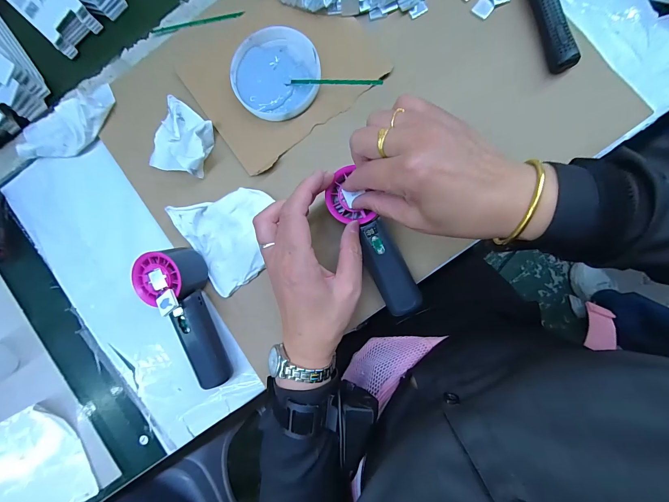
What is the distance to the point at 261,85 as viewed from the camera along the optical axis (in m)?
0.353

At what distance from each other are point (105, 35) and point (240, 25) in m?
0.199

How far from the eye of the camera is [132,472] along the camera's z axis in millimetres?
358

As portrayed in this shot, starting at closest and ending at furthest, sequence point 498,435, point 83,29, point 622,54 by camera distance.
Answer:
point 498,435 < point 622,54 < point 83,29

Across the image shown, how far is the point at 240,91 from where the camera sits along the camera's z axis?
0.351 metres

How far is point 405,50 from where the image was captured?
0.347 m

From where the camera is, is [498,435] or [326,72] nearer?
[498,435]

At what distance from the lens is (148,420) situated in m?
0.356

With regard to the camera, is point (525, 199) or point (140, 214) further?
point (140, 214)

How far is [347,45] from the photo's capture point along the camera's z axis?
1.156 ft

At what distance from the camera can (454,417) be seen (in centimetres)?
20.5

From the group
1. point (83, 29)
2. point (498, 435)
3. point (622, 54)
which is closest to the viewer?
point (498, 435)

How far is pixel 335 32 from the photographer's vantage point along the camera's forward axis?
35.6 cm

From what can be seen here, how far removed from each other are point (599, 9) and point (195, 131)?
46.3 cm

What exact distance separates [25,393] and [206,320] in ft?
0.860

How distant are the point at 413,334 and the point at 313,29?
41.7 centimetres

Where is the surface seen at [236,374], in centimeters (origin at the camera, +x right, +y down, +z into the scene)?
(-11.3, 14.3, 35.3)

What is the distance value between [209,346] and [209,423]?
103 millimetres

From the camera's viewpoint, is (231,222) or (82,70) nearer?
(231,222)

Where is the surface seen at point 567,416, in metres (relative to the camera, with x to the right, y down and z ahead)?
(0.129, 0.091, 0.168)

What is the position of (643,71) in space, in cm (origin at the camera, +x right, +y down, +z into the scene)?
(32.8, -19.0, 32.3)

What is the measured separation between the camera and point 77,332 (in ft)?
1.198

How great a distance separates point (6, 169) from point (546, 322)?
131.9 cm
